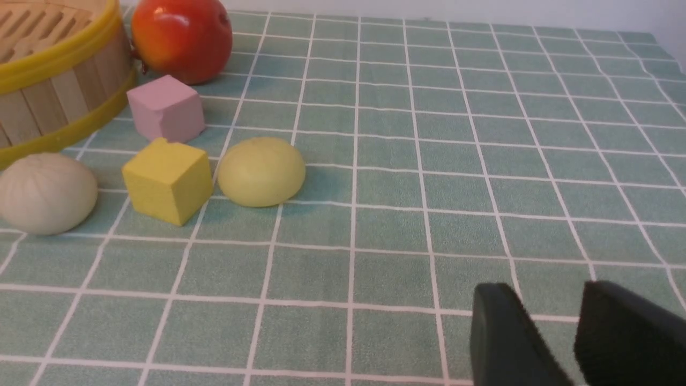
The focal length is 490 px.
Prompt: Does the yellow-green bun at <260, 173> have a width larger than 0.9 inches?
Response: Yes

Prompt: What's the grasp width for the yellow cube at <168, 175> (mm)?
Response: ~54 millimetres

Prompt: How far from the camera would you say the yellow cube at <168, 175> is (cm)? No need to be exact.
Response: ~28 centimetres

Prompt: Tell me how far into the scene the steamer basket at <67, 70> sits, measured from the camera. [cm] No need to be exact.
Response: ~33 centimetres

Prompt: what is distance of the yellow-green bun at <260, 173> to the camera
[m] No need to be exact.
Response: ~0.30 metres

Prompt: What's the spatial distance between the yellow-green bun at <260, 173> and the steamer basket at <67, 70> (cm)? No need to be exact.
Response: ~16 centimetres

